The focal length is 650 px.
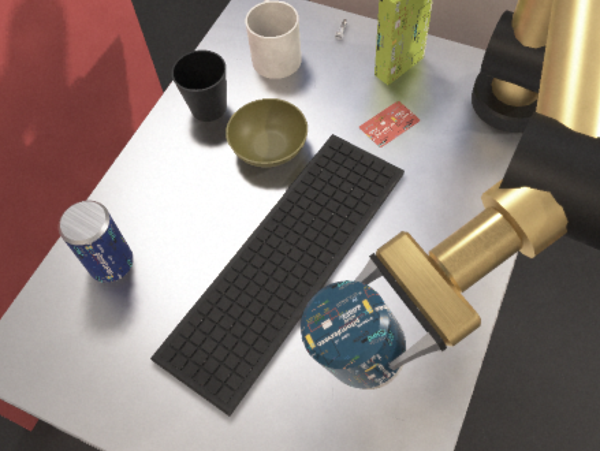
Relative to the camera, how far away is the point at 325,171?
38.66 inches

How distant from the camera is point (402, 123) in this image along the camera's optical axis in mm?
1039

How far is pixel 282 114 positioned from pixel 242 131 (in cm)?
6.9

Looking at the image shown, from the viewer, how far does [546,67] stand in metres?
0.628

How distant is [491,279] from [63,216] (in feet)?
1.893

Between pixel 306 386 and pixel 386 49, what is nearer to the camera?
pixel 306 386

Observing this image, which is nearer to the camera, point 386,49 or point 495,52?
point 495,52

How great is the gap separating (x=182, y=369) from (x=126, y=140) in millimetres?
918

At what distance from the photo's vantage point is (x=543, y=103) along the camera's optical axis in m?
0.611

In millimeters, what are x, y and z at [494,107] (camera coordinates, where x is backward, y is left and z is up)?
(-1002, -300, 183)

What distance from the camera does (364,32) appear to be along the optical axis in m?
1.144

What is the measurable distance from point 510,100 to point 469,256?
0.500m

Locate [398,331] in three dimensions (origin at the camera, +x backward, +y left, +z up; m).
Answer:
(-0.589, -0.089, -0.095)

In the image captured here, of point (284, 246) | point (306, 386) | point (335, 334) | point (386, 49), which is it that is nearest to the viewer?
point (335, 334)

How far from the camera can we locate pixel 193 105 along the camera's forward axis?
1023 mm

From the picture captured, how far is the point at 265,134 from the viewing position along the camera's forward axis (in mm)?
1039

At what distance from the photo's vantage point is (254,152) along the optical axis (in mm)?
1022

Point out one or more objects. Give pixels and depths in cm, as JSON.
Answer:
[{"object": "can", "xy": [96, 241], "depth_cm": 83.0}, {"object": "jar", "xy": [353, 334], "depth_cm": 55.5}, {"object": "bowl", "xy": [267, 131], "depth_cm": 104.1}, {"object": "box", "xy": [403, 23], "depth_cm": 98.2}]
